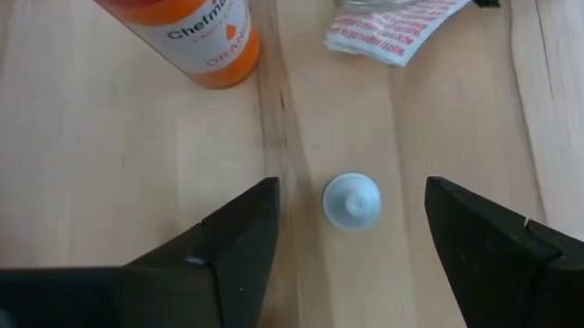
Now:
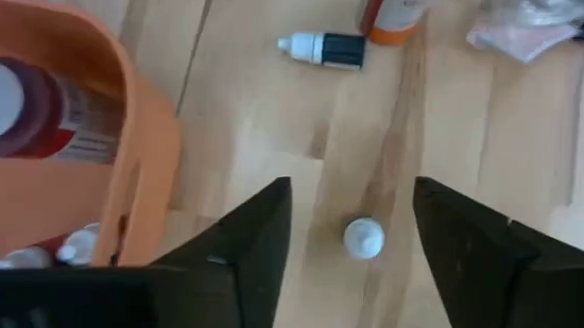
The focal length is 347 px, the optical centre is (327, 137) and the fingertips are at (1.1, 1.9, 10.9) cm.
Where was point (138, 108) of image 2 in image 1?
out of view
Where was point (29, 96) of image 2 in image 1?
out of view
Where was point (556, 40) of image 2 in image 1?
[448, 14]
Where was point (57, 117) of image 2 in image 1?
out of view
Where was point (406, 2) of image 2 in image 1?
[171, 34]
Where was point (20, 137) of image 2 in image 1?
out of view
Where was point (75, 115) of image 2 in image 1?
out of view
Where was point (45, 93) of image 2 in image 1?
out of view
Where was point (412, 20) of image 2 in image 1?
[227, 49]
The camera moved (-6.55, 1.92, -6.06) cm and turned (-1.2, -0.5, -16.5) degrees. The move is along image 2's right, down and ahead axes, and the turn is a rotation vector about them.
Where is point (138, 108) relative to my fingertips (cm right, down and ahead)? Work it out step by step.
Same point in image 1: out of view, so can't triangulate
Depth ≈ 12.0 cm
Right of the camera = (x - centre x) · depth / focal length = (138 - 327) · 12.0 / 347 = -6.5 cm
Down from the camera = (y - centre y) · depth / focal length = (108 - 137) · 12.0 / 347 = -1.0 cm
From the fingertips = (right, down, depth) - fingertips = (-6.5, -1.0, 12.0) - (1.1, 1.9, 10.9) = (-7.6, -2.9, 1.1) cm
Between the fingers? no
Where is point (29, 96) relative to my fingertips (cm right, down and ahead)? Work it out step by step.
Same point in image 1: out of view, so can't triangulate
Depth ≈ 11.0 cm
Right of the camera ≈ -9.6 cm
Down from the camera ≈ -1.3 cm
From the fingertips = (right, down, depth) - fingertips = (-9.6, -1.3, 11.0) - (1.1, 1.9, 10.9) = (-10.7, -3.2, 0.1) cm
Between the fingers? no
